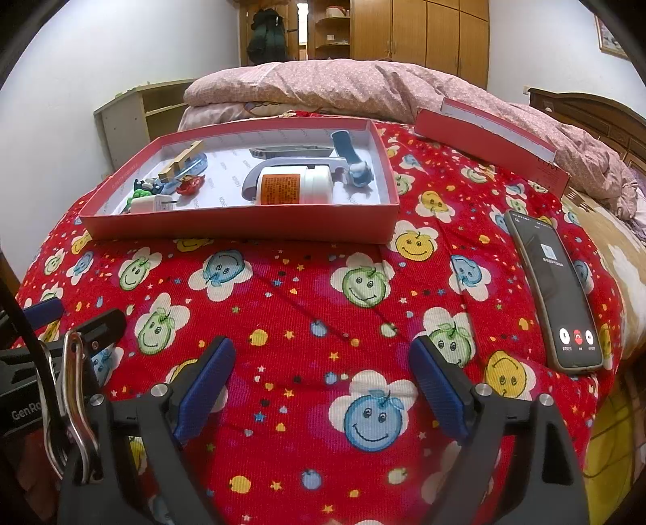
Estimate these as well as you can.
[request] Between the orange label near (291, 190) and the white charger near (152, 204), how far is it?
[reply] 10.9 cm
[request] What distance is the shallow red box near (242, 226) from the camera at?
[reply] 15.0 cm
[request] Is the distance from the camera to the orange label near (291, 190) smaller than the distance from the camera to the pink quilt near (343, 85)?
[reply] Yes
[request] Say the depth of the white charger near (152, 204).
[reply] 14.8 cm
